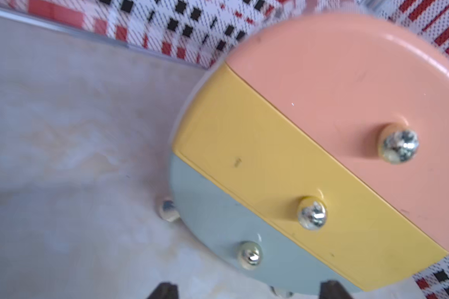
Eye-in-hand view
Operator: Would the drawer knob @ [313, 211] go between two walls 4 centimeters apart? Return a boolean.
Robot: True
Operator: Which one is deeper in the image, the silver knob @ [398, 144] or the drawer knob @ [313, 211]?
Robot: That's the drawer knob.
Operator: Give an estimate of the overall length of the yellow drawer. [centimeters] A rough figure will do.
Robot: That's around 22 centimeters.
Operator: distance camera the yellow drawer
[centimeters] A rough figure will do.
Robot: Around 18 centimeters.
